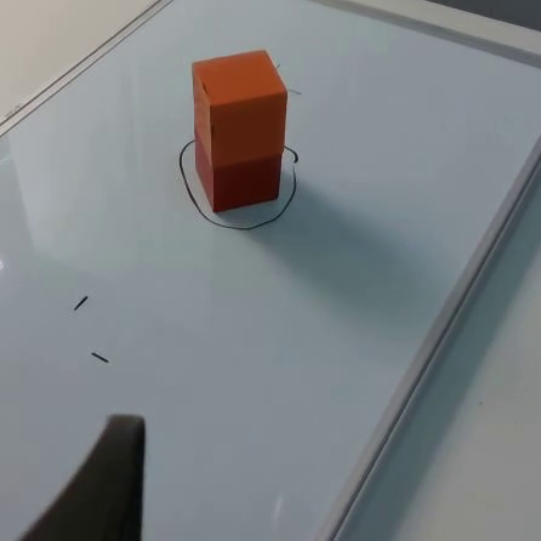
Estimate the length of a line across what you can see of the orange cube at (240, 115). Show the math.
Real size ≈ 10.4 cm
Edges: (238, 54), (244, 206)
Size in the image = √((244 - 238)² + (206 - 54)²) = 152 px
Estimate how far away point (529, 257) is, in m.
0.499
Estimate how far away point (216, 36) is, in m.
0.684
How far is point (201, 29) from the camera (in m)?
0.695
